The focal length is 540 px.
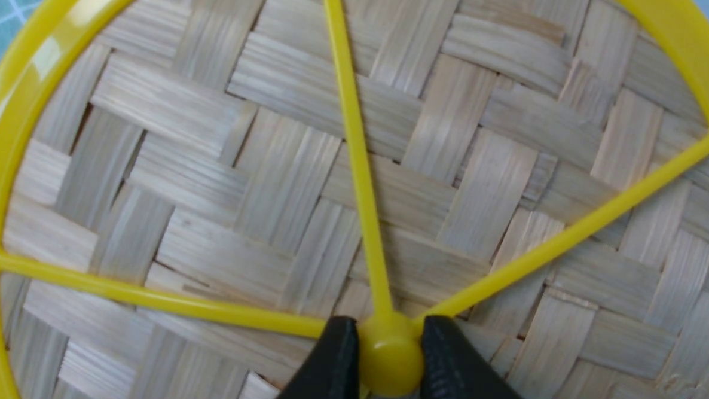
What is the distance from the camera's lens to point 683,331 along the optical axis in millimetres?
116

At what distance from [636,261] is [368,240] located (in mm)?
59

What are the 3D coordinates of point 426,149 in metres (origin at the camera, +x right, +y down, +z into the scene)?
(0.016, -0.011, 0.117)

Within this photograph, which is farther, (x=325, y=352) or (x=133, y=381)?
(x=133, y=381)

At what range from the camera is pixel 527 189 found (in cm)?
11.6

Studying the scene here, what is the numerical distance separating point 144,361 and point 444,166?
78 mm

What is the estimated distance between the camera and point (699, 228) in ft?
0.385

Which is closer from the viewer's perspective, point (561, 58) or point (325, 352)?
point (325, 352)

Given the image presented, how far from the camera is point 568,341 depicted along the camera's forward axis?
0.115 metres

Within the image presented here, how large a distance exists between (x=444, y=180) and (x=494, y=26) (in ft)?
0.114

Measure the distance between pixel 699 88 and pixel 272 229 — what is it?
0.097 metres

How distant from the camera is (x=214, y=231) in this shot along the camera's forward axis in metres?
0.118

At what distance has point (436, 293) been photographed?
0.384ft

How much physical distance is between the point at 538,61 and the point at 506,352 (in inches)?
2.49

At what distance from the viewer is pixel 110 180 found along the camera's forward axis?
12.0 centimetres

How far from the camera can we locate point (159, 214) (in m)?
0.119

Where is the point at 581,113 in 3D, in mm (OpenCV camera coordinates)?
(49, -18, 116)

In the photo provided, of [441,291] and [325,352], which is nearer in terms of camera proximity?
[325,352]

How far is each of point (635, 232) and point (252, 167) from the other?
0.278ft

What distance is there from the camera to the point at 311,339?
118 millimetres

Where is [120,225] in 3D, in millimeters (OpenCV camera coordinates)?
(-51, 6, 120)
